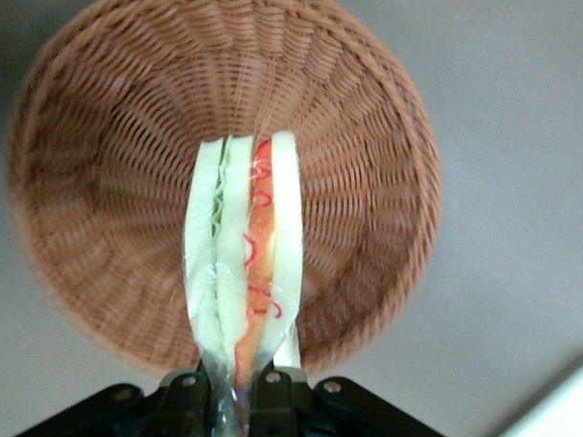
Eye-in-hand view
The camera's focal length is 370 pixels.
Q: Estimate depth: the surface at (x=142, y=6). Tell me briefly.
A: Somewhere near 21.1 centimetres.
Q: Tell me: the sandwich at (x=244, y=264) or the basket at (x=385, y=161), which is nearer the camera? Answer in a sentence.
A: The sandwich is closer to the camera.
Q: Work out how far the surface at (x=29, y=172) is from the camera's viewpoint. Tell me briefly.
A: Close to 24.4 centimetres.
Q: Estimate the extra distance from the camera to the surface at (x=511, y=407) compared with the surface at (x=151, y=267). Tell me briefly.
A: Estimated 7.7 centimetres.
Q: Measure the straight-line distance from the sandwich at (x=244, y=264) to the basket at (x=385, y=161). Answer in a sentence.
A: My estimate is 17.1 centimetres.
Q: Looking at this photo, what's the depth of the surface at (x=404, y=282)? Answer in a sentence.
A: It's 26.3 centimetres away.
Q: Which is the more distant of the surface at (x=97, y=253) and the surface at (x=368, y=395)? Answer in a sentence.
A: The surface at (x=97, y=253) lies farther out.
